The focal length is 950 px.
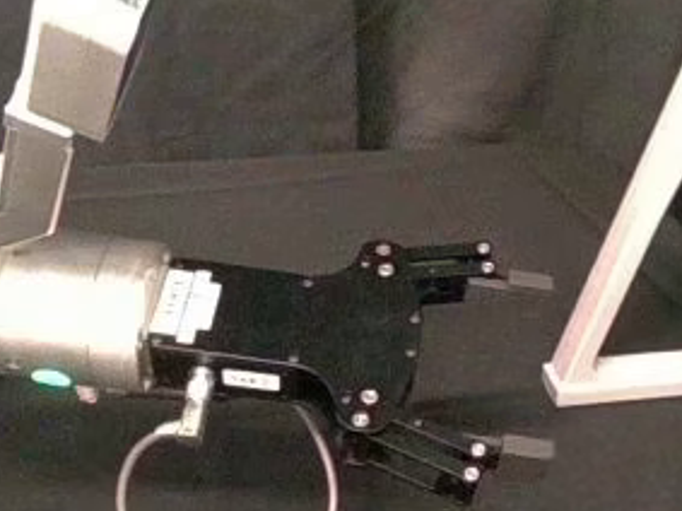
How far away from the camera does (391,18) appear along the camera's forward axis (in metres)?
0.755

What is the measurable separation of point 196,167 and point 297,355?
453mm

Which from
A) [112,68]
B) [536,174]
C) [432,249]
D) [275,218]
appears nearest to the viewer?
[112,68]

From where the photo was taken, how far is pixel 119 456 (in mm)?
455

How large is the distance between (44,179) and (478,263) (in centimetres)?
16.9

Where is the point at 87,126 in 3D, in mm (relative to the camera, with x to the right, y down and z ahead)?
(-67, -33, 261)

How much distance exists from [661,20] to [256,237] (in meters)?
0.372

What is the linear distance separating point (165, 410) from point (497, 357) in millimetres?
187

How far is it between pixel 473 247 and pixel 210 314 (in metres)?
0.108

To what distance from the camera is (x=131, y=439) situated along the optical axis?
466mm

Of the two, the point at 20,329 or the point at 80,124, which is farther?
the point at 20,329

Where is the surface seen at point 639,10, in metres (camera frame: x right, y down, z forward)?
(0.236, -0.191, 0.767)

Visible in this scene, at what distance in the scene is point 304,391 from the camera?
347 mm

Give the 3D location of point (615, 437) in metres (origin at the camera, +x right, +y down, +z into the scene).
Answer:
(0.141, 0.093, 0.475)

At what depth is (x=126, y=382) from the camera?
0.345 metres

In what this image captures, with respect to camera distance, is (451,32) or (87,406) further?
(451,32)

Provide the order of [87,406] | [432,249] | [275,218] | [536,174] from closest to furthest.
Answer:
[432,249] < [87,406] < [275,218] < [536,174]

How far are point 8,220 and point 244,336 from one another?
0.289 feet

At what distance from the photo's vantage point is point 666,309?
58.6cm

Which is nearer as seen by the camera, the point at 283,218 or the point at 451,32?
the point at 283,218

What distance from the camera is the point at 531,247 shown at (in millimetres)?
656

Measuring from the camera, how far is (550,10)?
2.504 feet

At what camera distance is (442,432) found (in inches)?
13.03
